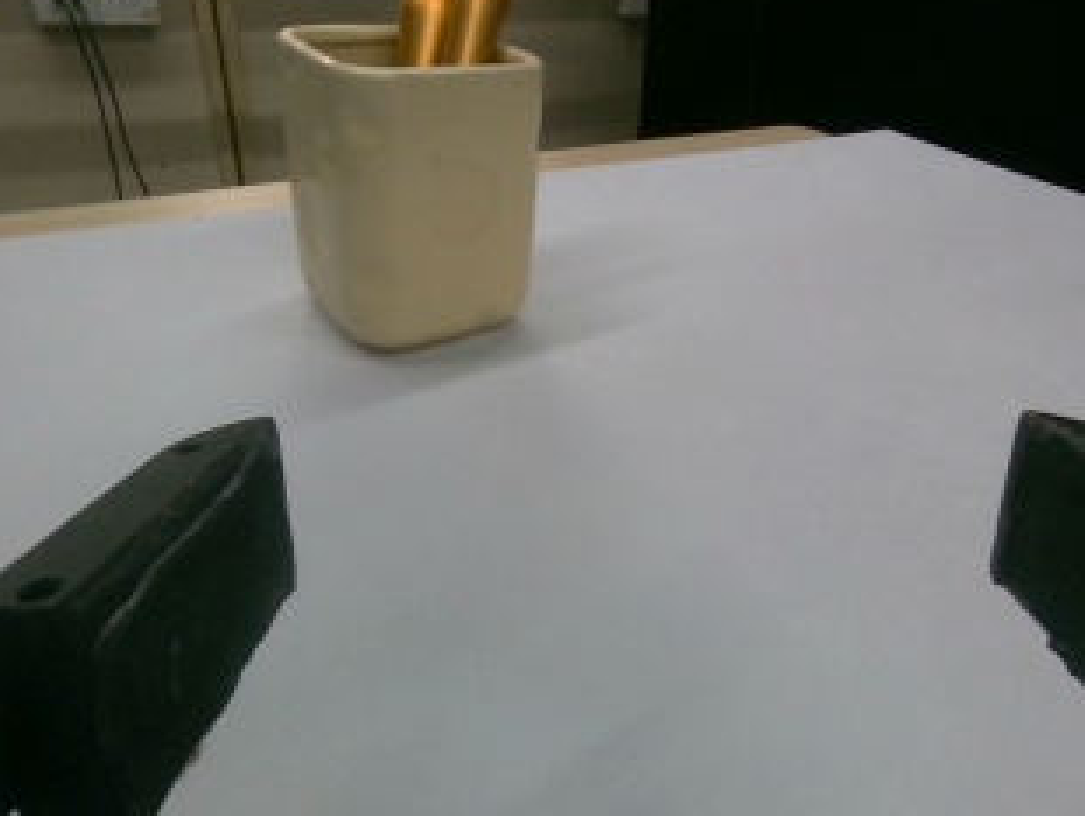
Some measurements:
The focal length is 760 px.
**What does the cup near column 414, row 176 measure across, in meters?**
0.094 m

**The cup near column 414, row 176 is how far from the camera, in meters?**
0.263 m

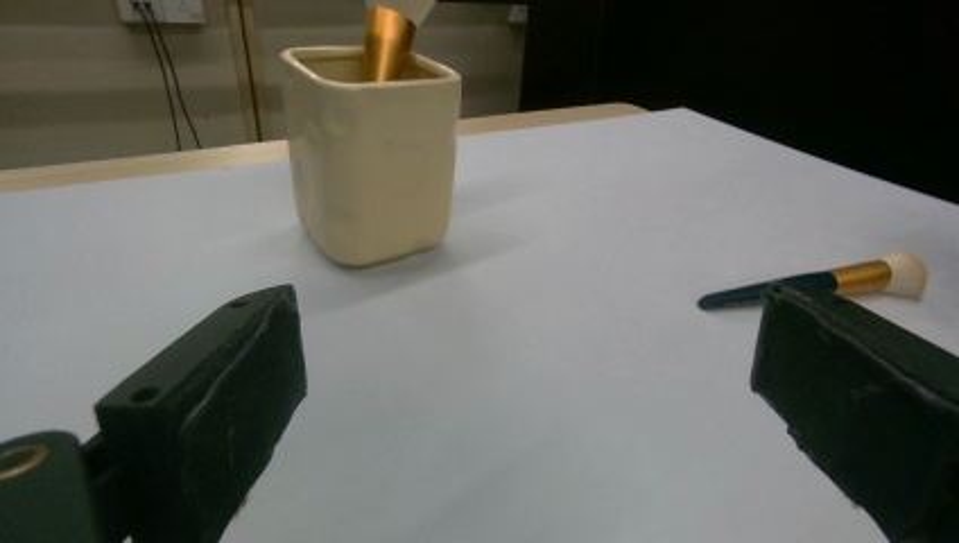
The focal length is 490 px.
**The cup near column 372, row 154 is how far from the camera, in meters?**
0.251 m

